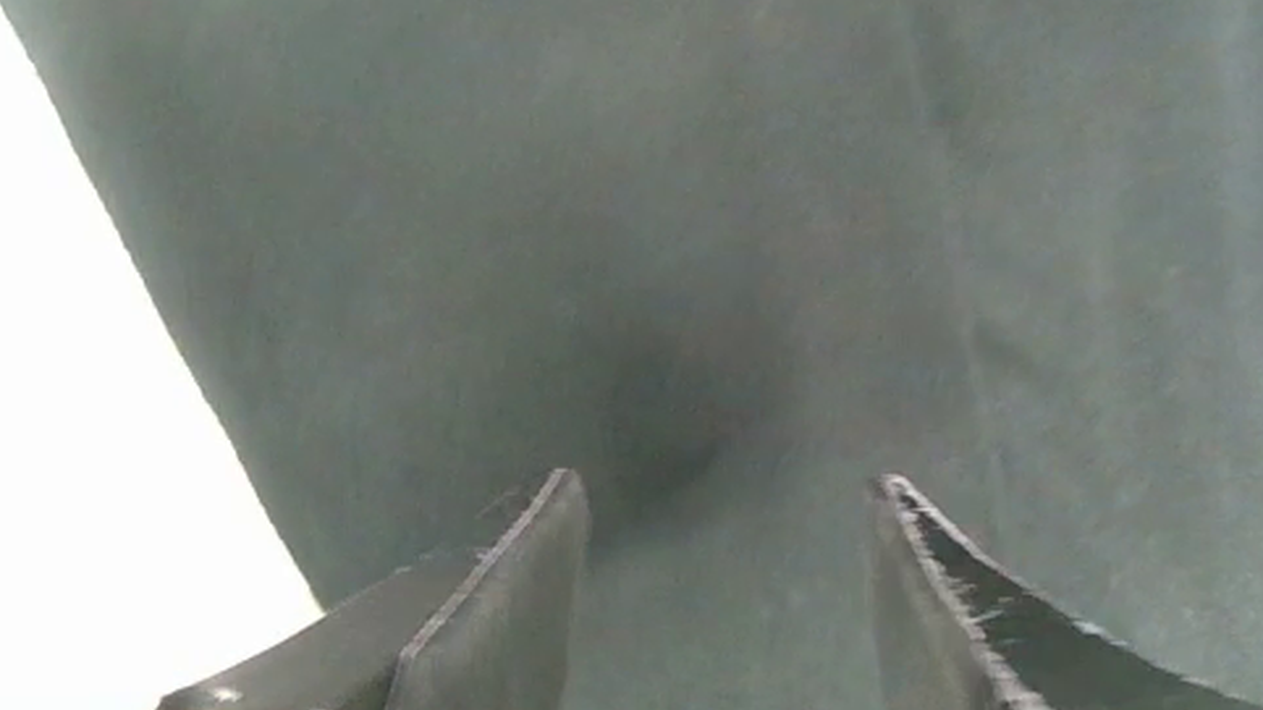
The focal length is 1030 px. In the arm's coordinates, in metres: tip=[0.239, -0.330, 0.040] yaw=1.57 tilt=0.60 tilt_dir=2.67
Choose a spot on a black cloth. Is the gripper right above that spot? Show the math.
Black cloth: pixel (735, 103)
Going straight down, the gripper lands at: (680, 421)
Error right in the image ~ 0.010 m
Error up in the image ~ 0.053 m
Image right, in the arm's axes = (cos(yaw), sin(yaw)) = (cos(1.57), sin(1.57)) = (0.001, 1.000)
Image up, in the arm's axes = (-sin(yaw), cos(yaw)) = (-1.000, 0.001)
Move = error right * image right + error up * image up = 0.010 * (0.001, 1.000) + 0.053 * (-1.000, 0.001) = (-0.053, 0.010) m
Goal = tip + move = (0.239, -0.330) + (-0.053, 0.010) = (0.186, -0.320) m
Distance to move = sqrt((-0.053)**2 + 0.010**2) = 0.054 m
Lined up (within 0.02 m)? 0.054 >= 0.02, so no
